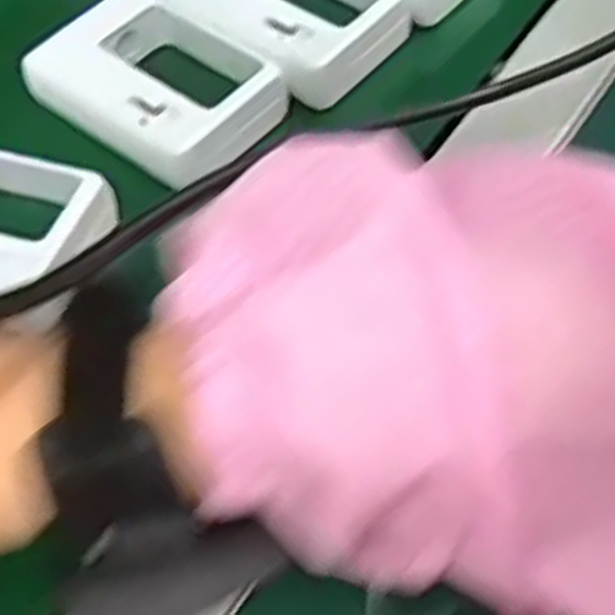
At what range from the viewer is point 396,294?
239mm

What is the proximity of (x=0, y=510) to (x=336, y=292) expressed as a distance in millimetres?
95

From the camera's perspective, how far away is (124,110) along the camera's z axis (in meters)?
0.392

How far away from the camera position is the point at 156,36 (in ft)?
1.445

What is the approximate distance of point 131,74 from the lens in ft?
1.311

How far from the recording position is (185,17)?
421mm

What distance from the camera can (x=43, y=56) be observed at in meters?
0.413

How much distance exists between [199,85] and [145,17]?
38 mm

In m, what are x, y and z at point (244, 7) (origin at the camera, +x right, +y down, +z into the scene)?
(-0.027, -0.128, 0.418)

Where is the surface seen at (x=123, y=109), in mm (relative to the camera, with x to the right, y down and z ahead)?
(-73, -79, 392)

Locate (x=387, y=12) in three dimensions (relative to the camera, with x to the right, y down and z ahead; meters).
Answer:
(0.035, -0.127, 0.417)

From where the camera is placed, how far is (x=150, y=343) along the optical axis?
0.254 metres

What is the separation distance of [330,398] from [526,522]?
6.3 cm

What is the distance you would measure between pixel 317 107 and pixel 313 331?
7.88 inches

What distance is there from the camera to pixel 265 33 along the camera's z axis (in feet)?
1.341

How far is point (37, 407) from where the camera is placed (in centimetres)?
24.2
